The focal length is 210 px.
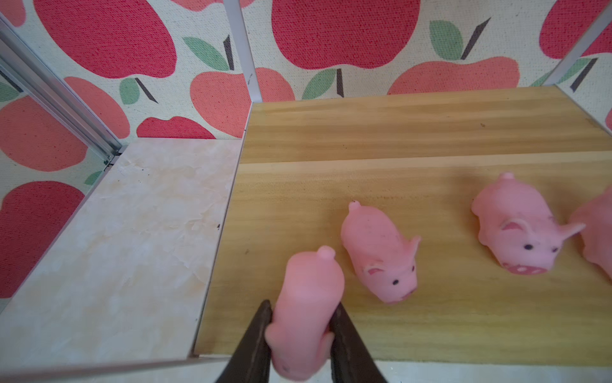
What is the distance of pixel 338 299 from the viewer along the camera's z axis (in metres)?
0.084

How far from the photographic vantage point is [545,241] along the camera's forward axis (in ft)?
0.335

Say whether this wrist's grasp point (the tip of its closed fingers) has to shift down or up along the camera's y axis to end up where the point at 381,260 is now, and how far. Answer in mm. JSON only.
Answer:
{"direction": "up", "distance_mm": 18}

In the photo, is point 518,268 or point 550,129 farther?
point 550,129

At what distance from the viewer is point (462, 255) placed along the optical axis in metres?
0.124

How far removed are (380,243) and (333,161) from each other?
80 millimetres

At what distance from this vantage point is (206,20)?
11.37 inches

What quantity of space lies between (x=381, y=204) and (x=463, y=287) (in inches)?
2.37

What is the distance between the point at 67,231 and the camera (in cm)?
34.9

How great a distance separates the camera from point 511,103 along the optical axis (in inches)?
7.47

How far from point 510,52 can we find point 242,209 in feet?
1.303

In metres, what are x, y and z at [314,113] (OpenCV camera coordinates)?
(0.012, -0.067, 0.205)

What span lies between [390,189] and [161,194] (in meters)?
0.381

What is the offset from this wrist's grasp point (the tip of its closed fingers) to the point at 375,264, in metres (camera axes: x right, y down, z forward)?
(0.035, -0.017, 0.006)

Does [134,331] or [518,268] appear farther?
[134,331]

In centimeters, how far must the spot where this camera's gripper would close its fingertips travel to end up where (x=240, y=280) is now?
4.8

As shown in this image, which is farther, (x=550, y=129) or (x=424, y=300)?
(x=550, y=129)

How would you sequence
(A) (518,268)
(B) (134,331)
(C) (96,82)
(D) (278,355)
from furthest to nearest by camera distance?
1. (C) (96,82)
2. (B) (134,331)
3. (A) (518,268)
4. (D) (278,355)

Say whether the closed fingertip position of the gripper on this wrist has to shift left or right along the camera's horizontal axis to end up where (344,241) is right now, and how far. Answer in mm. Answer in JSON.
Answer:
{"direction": "right", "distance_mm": 24}

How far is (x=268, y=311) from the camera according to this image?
85 millimetres

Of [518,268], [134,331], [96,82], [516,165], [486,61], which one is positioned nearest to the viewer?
[518,268]

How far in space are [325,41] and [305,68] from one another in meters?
0.046

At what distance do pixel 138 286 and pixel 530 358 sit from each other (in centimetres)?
38.4

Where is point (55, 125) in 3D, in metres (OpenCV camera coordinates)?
(-0.457, -0.108, 0.396)

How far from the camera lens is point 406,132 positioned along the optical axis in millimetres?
181

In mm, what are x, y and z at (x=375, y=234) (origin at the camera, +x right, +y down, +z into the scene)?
(38, 23, 109)

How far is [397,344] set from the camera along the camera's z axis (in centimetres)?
10.5
